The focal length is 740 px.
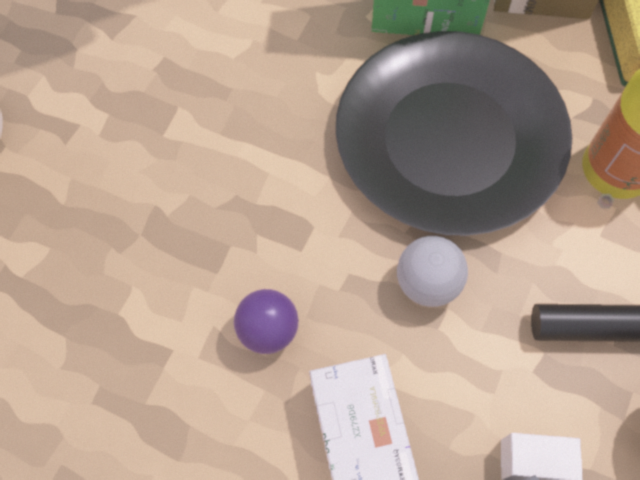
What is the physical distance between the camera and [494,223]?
514 millimetres

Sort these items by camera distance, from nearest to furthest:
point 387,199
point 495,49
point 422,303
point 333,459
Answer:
point 333,459, point 422,303, point 387,199, point 495,49

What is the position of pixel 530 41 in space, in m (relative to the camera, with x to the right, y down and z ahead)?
(0.169, -0.160, 0.594)

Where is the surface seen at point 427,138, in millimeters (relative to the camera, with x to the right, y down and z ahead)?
(81, -77, 557)

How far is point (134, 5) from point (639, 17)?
399mm

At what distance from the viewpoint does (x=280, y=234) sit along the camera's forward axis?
0.53 metres

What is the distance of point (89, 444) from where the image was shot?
0.48m

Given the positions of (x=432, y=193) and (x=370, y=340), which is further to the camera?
(x=432, y=193)

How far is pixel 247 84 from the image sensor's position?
58.3 cm

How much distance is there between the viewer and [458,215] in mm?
522

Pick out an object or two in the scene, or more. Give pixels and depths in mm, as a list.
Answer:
- plate (453,133): 558 mm

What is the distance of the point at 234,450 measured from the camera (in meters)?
0.48

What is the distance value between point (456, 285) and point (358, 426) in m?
0.11

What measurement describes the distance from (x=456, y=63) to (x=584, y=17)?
0.390ft

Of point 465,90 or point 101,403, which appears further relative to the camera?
point 465,90

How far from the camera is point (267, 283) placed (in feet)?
1.70

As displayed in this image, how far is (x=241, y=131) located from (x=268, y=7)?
4.71 inches

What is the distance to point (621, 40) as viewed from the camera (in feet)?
1.87
